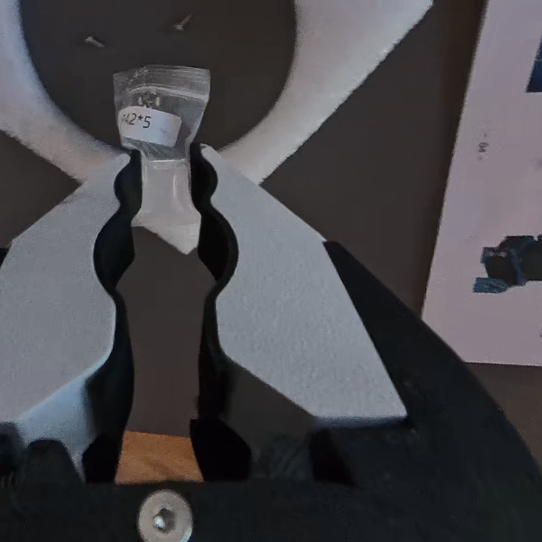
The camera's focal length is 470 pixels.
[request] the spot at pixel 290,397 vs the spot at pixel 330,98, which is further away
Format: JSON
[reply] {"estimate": "spot at pixel 330,98"}
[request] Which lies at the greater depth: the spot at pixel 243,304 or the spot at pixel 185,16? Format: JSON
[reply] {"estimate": "spot at pixel 185,16"}
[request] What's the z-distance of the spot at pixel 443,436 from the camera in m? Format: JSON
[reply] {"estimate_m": 0.072}
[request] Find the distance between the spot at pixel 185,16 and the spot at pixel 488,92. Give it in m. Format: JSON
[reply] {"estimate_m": 0.099}
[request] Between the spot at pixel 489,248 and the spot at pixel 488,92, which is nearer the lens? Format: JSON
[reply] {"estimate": "spot at pixel 488,92"}
